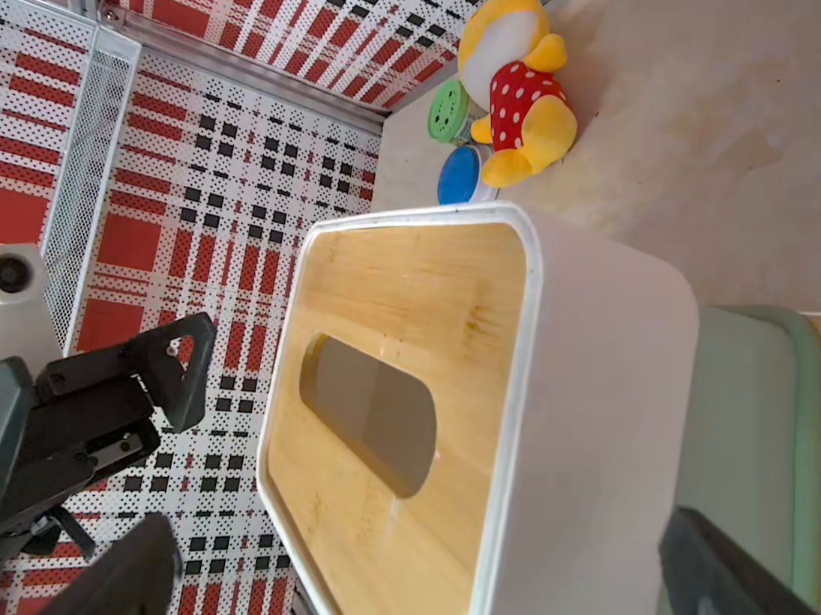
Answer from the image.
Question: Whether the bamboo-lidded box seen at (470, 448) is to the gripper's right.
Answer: yes

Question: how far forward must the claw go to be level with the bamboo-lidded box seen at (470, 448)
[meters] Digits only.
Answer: 0.025

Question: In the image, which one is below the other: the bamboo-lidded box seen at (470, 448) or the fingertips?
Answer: the fingertips

